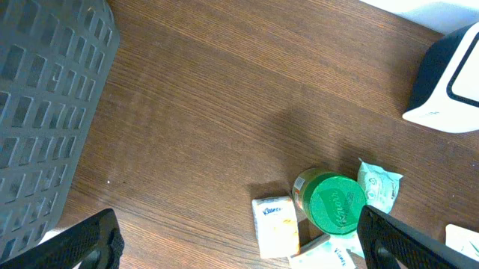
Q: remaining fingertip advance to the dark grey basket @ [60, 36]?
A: 0.17 metres
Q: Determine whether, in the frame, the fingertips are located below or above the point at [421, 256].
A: above
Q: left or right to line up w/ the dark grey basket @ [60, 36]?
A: left
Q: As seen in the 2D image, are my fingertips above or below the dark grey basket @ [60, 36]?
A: below
